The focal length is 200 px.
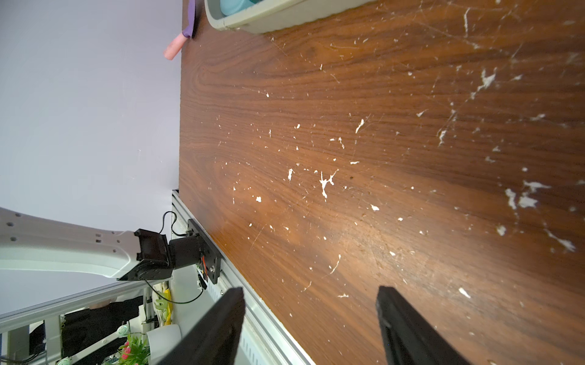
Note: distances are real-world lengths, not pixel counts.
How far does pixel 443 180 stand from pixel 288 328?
0.252 meters

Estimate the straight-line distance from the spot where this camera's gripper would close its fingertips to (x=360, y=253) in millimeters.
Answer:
113

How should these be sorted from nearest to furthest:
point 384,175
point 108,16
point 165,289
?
1. point 384,175
2. point 108,16
3. point 165,289

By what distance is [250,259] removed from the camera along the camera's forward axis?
333 millimetres

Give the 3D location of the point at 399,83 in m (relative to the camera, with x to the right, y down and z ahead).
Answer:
(0.079, -0.074, 0.162)

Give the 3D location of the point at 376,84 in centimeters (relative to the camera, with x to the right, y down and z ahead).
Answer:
(6.6, -7.9, 17.5)

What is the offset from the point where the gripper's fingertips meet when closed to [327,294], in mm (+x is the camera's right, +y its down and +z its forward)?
(30, 62, 128)

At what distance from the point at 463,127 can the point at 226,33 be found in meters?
0.388

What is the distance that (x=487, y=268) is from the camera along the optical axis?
0.425 feet

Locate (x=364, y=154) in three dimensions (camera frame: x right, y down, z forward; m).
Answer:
(0.059, -0.024, 0.186)

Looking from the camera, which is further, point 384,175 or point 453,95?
point 384,175

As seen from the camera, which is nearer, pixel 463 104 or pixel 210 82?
pixel 463 104

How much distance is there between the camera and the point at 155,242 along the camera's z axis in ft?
1.426

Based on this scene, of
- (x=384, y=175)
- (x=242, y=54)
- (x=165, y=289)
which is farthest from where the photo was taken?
(x=165, y=289)

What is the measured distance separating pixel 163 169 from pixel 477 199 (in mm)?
768

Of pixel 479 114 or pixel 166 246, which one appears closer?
pixel 479 114

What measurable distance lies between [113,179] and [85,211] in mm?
106

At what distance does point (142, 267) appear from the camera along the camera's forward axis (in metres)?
0.399

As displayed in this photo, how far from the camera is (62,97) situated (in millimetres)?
504

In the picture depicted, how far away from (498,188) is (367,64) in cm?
12.9

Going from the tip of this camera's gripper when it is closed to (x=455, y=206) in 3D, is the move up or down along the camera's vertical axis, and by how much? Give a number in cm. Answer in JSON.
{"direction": "up", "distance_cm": 3.6}

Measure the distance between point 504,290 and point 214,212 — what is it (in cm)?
42.6

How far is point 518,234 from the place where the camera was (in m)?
0.119

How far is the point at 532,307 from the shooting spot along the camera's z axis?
0.382 ft

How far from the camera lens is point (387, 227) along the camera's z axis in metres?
0.173

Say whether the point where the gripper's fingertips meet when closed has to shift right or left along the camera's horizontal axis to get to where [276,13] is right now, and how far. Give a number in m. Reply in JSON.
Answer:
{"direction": "left", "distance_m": 0.023}

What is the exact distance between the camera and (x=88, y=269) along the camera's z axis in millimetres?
351
